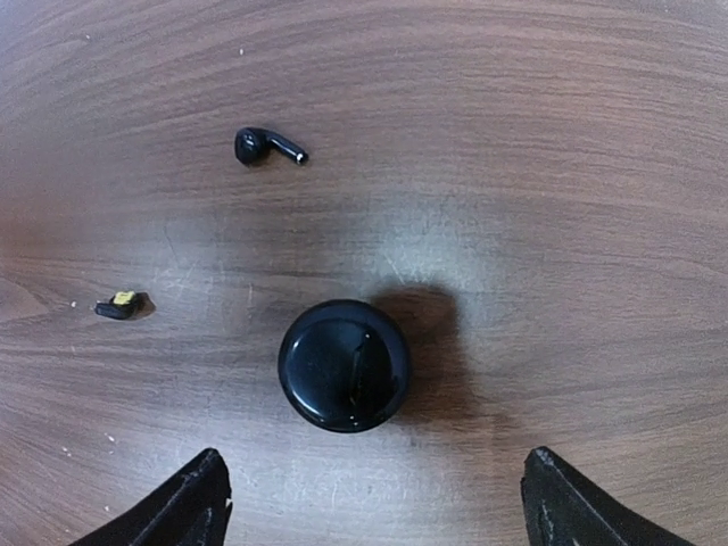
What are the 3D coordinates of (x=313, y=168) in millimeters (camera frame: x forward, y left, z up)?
(157, 24, 43)

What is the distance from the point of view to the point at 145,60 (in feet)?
0.58

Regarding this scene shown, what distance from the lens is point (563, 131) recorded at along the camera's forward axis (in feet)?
0.48

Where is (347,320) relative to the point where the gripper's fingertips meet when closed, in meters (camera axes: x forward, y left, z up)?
(0.039, 0.009, 0.038)

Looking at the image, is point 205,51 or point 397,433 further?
point 205,51

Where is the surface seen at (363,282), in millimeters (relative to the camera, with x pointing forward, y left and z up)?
(151, 2, -5)

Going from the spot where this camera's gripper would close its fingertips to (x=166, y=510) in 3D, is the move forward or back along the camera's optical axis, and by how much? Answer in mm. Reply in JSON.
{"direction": "back", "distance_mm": 31}

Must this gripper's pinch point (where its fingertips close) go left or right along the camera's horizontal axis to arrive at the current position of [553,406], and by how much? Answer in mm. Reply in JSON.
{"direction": "right", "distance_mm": 73}

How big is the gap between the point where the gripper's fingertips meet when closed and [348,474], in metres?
0.06

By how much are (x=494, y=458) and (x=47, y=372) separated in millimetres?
245

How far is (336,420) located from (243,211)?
0.09 metres

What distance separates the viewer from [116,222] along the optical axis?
16.8cm

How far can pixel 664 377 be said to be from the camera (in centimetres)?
13.1

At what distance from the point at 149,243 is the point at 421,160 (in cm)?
13.1

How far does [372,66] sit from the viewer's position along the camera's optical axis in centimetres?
15.9

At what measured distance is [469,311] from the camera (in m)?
0.14

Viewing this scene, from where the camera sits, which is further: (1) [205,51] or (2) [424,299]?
(1) [205,51]

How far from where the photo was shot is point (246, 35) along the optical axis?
0.555 feet

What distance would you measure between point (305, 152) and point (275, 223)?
0.105 ft

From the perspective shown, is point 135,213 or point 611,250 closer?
point 611,250

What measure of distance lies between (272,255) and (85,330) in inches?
4.65

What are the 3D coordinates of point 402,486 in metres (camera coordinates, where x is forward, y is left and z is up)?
(0.141, -0.013, -0.089)

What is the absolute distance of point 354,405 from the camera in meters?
0.13

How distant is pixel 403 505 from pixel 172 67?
246 millimetres

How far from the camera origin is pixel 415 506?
0.458 feet
